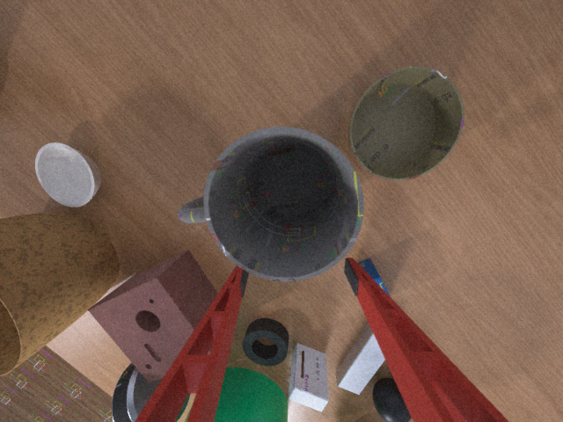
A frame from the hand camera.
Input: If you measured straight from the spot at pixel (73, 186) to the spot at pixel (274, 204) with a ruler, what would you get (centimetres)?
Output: roughly 23.1 centimeters
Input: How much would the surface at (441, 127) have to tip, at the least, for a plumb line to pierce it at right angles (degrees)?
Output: roughly 82 deg
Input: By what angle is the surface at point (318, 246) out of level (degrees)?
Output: roughly 88 deg
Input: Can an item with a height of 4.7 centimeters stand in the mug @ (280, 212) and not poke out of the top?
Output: yep
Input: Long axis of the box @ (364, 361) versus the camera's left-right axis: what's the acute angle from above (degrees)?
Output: roughly 69 deg
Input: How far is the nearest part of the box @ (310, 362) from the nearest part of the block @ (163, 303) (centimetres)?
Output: roughly 8.4 centimeters
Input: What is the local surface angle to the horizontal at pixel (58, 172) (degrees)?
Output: roughly 57 deg
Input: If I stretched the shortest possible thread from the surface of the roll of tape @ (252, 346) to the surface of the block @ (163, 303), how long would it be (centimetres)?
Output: roughly 1.9 centimeters
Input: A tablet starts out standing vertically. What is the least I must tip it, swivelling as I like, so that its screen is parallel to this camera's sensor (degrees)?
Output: roughly 72 deg
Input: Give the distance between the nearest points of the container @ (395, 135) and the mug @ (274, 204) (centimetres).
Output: roughly 1.6 centimeters
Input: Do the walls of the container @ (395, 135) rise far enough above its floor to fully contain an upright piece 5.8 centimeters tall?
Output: nope
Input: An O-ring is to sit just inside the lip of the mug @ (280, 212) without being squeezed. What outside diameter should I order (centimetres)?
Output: roughly 8.0 centimeters
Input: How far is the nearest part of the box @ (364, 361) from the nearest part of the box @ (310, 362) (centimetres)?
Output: roughly 2.3 centimeters
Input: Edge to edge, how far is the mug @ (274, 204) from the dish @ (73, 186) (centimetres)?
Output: roughly 12.7 centimeters
